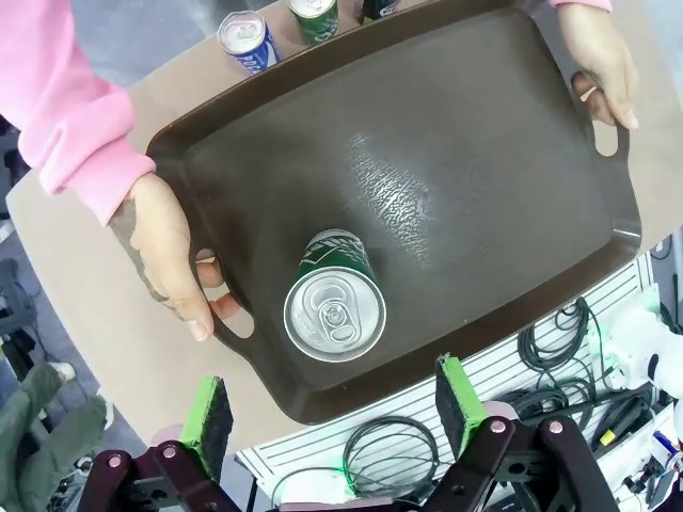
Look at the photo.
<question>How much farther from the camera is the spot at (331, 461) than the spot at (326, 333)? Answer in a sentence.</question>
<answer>In this image, the spot at (331, 461) is behind the spot at (326, 333) by roughly 579 mm.</answer>
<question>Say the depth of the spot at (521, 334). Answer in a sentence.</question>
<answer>Measured from the camera, the spot at (521, 334) is 712 mm away.</answer>
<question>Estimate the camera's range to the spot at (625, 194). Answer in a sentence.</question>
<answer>The depth of the spot at (625, 194) is 301 mm.</answer>
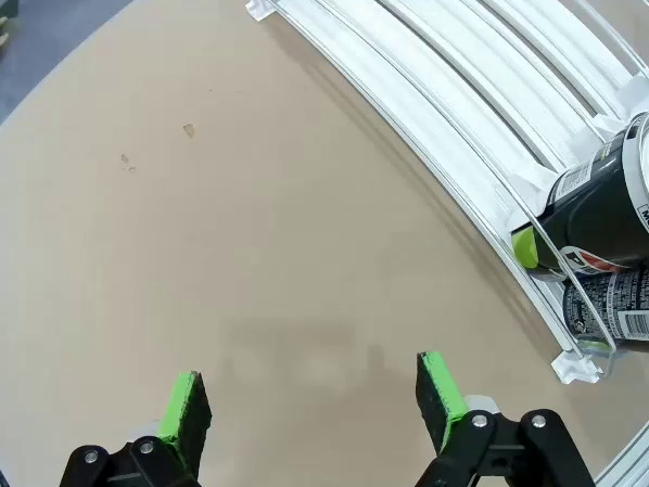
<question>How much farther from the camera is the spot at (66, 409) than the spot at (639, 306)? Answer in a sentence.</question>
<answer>In this image, the spot at (66, 409) is behind the spot at (639, 306) by roughly 115 mm.</answer>
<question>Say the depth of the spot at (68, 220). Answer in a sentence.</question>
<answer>Measured from the camera, the spot at (68, 220) is 278 mm away.</answer>
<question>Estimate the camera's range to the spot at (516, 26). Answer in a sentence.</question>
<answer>The depth of the spot at (516, 26) is 265 mm.</answer>
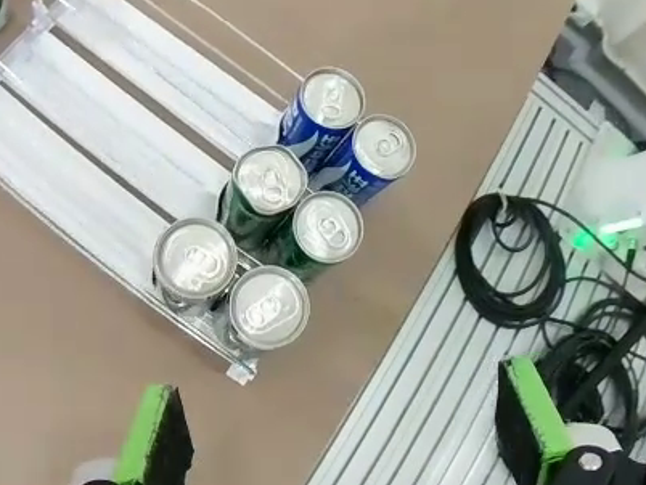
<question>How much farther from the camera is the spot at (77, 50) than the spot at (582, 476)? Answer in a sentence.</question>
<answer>In this image, the spot at (77, 50) is behind the spot at (582, 476) by roughly 423 mm.</answer>
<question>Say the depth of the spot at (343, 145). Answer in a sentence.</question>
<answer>Measured from the camera, the spot at (343, 145) is 444 mm away.</answer>
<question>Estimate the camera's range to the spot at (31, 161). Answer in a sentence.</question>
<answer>The depth of the spot at (31, 161) is 484 mm.</answer>
